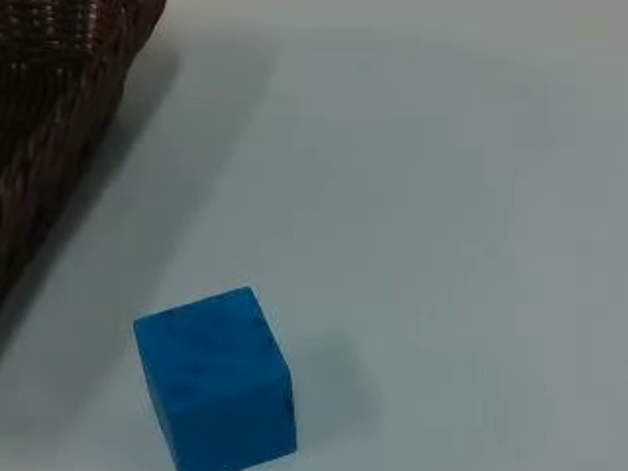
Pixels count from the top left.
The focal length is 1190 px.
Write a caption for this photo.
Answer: A solid-colored blue block sits on a pale surface near a dark woven basket.
will need to grip the large blue block at x=216, y=387, how wide is it
Answer: Best guess: 52 millimeters.
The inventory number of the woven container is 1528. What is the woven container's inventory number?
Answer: The woven container's inventory number is 1528.
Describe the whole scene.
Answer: A blue block rests on a plain, pale surface toward the bottom of the view. Part of a dark brown woven basket shows at the upper left, casting a soft shadow. The rest of the surface is empty.
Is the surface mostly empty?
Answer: Yes, most of the surface is bare.
